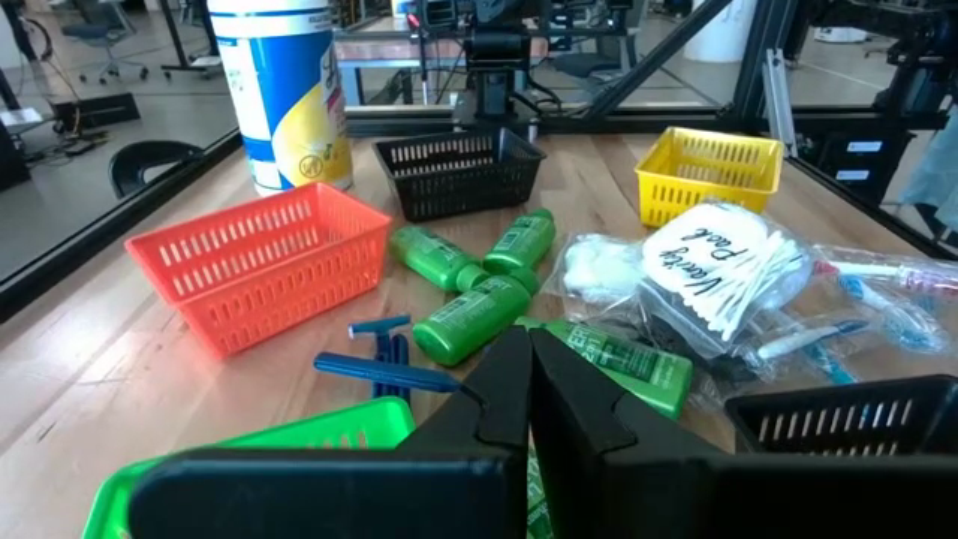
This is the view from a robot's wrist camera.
Moving straight along its axis, the tool tip reaches the level of the black basket at pixel (460, 172) after 37 centimeters.
Seen from the gripper's frame, the fingertips reach the green Pert bottle at pixel (650, 372) by moving 8 centimeters to the right, 8 centimeters down and 13 centimeters forward.
The black basket at pixel (460, 172) lies to the gripper's left.
